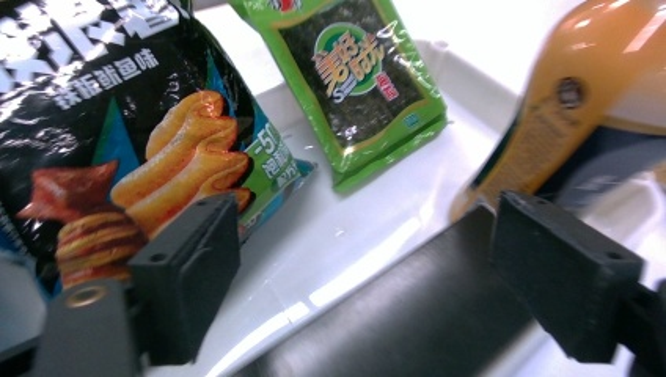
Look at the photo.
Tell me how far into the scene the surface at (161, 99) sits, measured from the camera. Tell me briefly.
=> Depth: 12.6 cm.
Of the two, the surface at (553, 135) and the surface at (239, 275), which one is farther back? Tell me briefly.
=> Probably the surface at (239, 275).
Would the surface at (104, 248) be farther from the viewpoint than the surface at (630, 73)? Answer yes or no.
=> Yes.
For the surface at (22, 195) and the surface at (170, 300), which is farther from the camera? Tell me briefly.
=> The surface at (22, 195) is further away.
